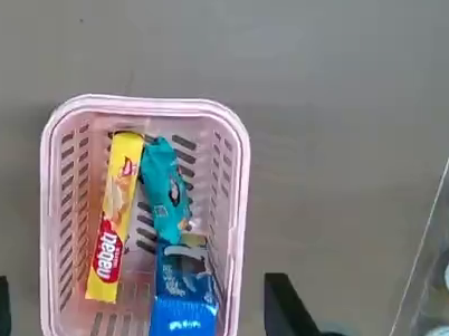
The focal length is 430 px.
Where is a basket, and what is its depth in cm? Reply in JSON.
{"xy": [146, 102], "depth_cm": 40.4}
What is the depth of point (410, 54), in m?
0.542
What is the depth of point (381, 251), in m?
0.577
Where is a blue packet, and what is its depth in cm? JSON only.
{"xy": [180, 317], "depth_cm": 40.2}
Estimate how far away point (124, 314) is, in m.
0.509
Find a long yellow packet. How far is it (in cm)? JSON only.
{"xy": [110, 219], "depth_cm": 47.8}
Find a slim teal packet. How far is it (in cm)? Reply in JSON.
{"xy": [165, 191], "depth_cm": 52.0}
